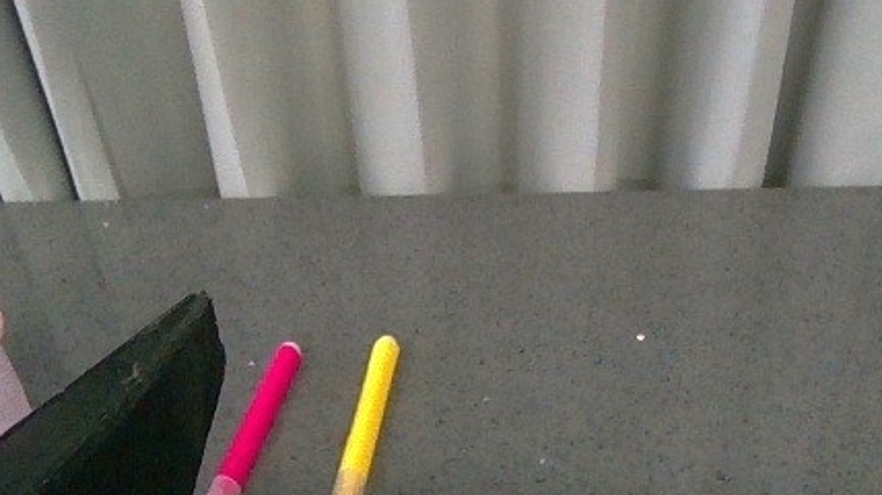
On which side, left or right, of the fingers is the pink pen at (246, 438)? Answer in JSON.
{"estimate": "left"}

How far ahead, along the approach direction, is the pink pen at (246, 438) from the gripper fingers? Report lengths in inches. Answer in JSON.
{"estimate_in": 8.6}

